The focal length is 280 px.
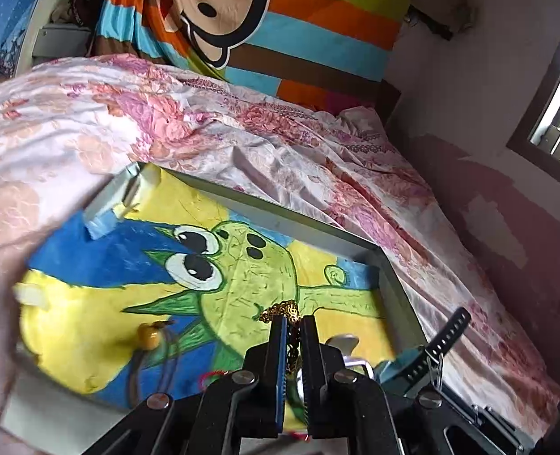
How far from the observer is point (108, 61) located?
1.938 ft

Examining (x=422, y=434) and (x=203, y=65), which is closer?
(x=422, y=434)

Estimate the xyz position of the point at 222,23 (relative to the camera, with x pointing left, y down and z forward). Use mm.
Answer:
(280, -977, 1025)

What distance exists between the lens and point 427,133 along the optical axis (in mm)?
1304

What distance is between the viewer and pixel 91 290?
0.580 ft

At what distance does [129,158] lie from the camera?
357 mm

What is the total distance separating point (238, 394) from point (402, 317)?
28.8 centimetres

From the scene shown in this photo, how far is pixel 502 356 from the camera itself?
1.202ft

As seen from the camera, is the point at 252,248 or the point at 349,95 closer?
the point at 252,248

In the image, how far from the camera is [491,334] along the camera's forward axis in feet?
1.373

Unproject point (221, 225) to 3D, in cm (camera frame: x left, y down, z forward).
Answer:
(6.7, -0.3, 31.3)

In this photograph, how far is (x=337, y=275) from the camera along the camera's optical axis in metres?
0.336

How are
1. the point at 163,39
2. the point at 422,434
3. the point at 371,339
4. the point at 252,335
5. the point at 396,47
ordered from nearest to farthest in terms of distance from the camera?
the point at 422,434
the point at 252,335
the point at 371,339
the point at 163,39
the point at 396,47

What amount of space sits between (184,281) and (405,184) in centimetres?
99.3

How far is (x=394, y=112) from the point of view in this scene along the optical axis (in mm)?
1578

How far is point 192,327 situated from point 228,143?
0.461 metres

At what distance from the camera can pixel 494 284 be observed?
755 millimetres

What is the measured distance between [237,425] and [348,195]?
2.082 ft

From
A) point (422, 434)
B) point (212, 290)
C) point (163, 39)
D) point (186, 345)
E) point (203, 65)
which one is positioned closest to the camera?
point (422, 434)

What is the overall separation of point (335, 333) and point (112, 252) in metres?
0.229

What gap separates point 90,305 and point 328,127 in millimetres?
1204

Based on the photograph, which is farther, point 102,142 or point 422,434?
point 102,142

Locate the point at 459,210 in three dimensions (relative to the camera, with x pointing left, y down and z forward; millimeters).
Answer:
(-762, -90, 999)
